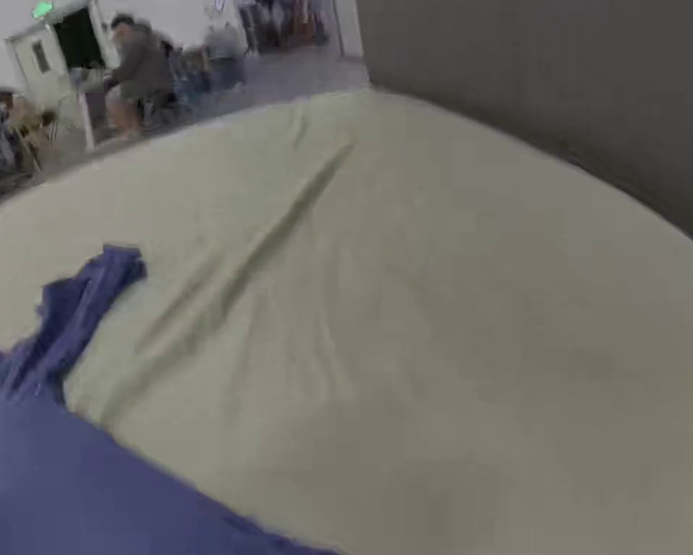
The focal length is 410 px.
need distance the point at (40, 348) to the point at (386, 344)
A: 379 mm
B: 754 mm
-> A
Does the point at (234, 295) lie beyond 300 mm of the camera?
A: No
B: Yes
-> B
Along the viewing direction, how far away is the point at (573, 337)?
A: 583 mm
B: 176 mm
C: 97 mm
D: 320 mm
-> D
